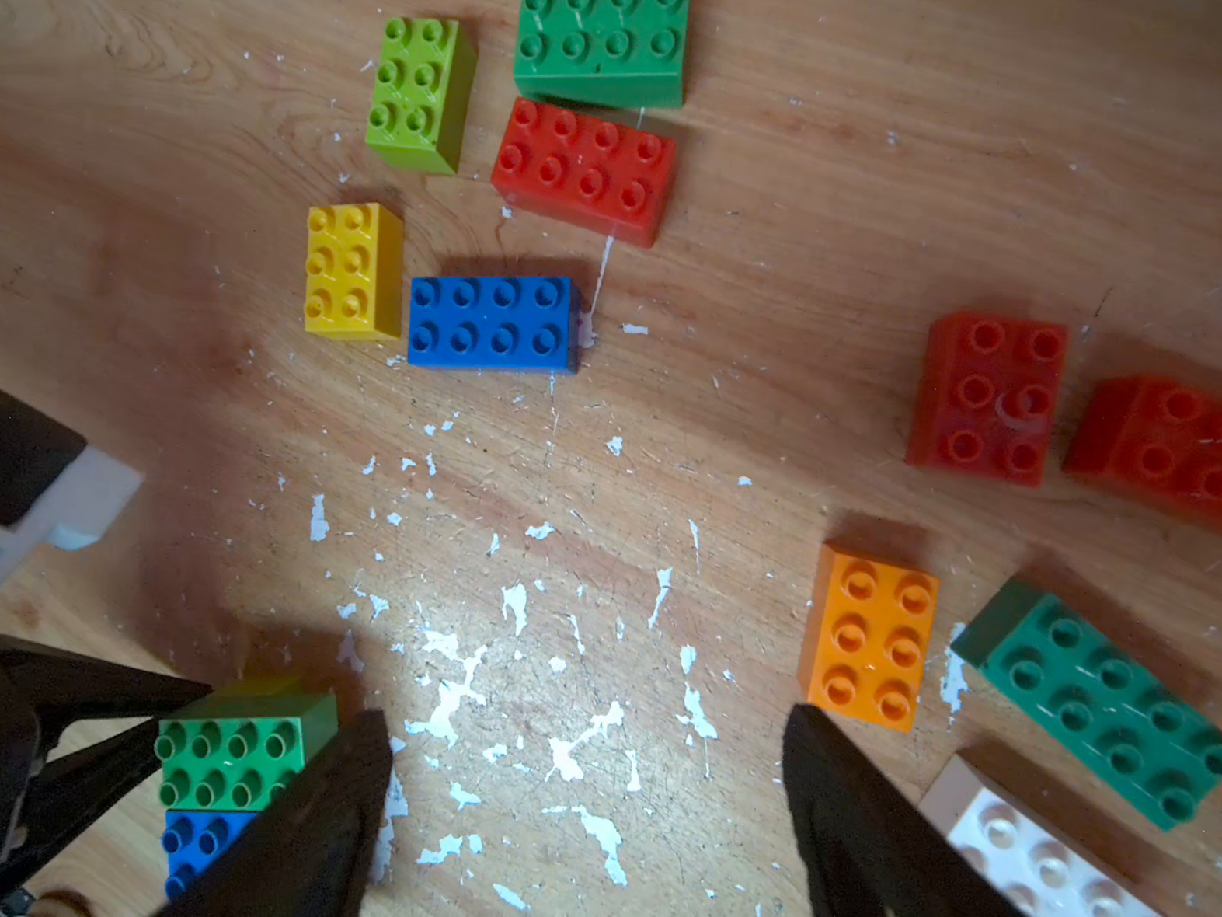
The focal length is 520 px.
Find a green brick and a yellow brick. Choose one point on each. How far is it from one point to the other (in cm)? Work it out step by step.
Green brick: pixel (1150, 747), depth ≈ 15.1 cm
Yellow brick: pixel (353, 287), depth ≈ 21.3 cm
Offset across the image ≈ 29.5 cm
Depth offset = 21.3 - 15.1 = 6.2 cm
Straight-line distance = sqrt(offset across the image^2 + depth offset^2) = sqrt(29.5^2 + 6.2^2) = 30.1 cm
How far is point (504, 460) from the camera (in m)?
0.22
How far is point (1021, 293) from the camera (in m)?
0.18
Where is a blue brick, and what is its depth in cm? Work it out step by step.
Position in the image: (498, 322)
Opposite edges: (410, 318), (575, 325)
Size in the image = sqrt((575 - 410)^2 + (325 - 318)^2) = 165 px
Physical size ≈ 6.6 cm
Distance from the camera = focal length * physical size / size in the image = 520 * 6.6 / 165 = 20.8 cm
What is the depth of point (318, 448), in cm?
23.6
